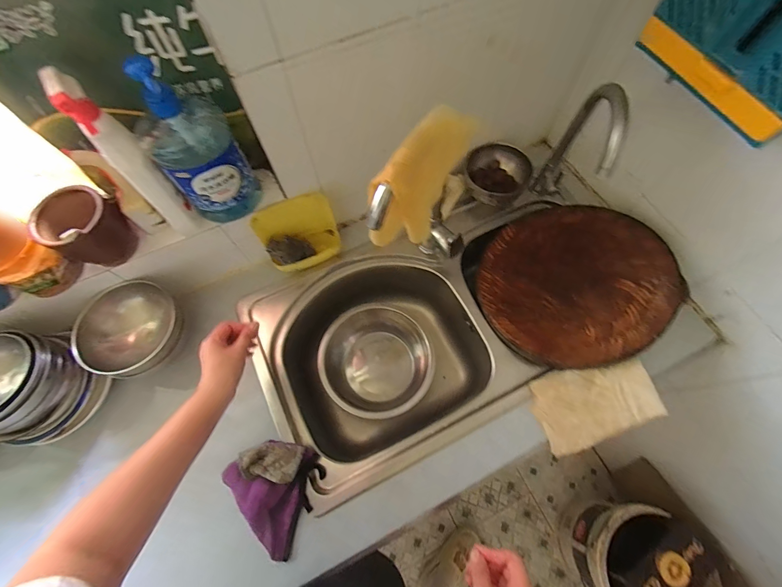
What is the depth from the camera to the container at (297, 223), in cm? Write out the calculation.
Edge pixels: (260, 242), (335, 218)
Physical size across the view ≈ 16.0 cm
Size in the image = sqrt((335 - 260)^2 + (242 - 218)^2) = 79 px
Focal length ≈ 340 px
Distance from the camera = focal length * physical size / size in the image = 340 * 16.0 / 79 = 68.9 cm
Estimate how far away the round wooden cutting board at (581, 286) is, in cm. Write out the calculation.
Edge pixels: (473, 291), (689, 292)
Physical size across the view ≈ 43.6 cm
Size in the image = sqrt((689 - 473)^2 + (292 - 291)^2) = 216 px
Distance from the camera = focal length * physical size / size in the image = 340 * 43.6 / 216 = 68.6 cm
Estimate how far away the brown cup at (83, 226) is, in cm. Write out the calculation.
Edge pixels: (39, 203), (136, 251)
Physical size across the view ≈ 17.4 cm
Size in the image = sqrt((136 - 39)^2 + (251 - 203)^2) = 108 px
Distance from the camera = focal length * physical size / size in the image = 340 * 17.4 / 108 = 54.8 cm
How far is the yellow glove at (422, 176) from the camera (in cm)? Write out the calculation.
Edge pixels: (446, 106), (383, 246)
Physical size across the view ≈ 21.1 cm
Size in the image = sqrt((446 - 383)^2 + (246 - 106)^2) = 154 px
Distance from the camera = focal length * physical size / size in the image = 340 * 21.1 / 154 = 46.6 cm
